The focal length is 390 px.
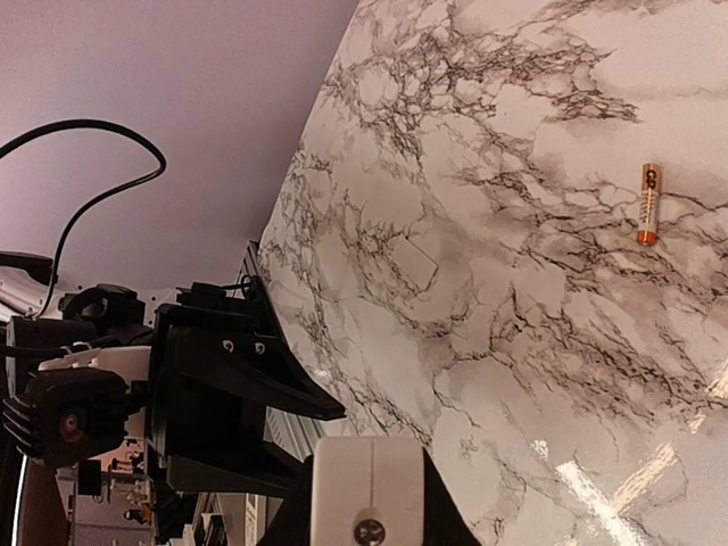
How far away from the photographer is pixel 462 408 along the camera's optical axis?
257mm

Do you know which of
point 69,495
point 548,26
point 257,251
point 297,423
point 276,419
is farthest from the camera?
point 69,495

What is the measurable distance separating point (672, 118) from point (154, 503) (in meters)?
3.50

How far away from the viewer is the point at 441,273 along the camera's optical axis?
303 mm

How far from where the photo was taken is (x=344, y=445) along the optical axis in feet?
0.22

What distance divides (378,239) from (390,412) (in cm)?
16.7

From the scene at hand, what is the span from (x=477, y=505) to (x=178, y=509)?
3059 mm

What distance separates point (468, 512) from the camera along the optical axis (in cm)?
22.8

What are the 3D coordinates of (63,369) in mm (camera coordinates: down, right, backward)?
(40, -120, -126)

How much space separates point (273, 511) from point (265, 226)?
53.1 centimetres

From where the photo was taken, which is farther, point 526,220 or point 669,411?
point 526,220

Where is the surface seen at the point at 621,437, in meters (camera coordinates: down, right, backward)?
(0.086, 0.138, -0.158)

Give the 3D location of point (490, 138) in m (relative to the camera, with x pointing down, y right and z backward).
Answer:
(-0.101, 0.104, -0.278)

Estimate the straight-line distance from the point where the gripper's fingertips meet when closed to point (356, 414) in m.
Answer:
0.28

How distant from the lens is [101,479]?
255.9cm

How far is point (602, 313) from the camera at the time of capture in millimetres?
184

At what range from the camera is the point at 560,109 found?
22.5 cm

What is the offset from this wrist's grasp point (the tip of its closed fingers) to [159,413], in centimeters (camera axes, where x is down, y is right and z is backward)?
(1.9, -9.9, -7.5)

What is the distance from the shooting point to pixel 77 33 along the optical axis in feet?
1.52

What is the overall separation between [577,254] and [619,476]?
0.13 meters

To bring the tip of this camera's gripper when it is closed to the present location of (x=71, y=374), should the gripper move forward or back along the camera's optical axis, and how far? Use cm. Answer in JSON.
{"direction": "forward", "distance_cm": 3.0}

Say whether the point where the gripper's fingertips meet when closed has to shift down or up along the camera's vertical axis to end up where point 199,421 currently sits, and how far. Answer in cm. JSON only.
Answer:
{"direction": "down", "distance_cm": 2.5}

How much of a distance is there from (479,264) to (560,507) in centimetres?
17.2

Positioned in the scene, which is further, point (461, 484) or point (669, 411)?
point (461, 484)

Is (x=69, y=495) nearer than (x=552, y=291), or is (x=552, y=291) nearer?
(x=552, y=291)

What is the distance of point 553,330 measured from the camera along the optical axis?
20.9 centimetres

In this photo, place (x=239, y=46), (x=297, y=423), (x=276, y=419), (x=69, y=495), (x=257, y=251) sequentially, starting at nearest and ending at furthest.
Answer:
(x=297, y=423), (x=276, y=419), (x=239, y=46), (x=257, y=251), (x=69, y=495)
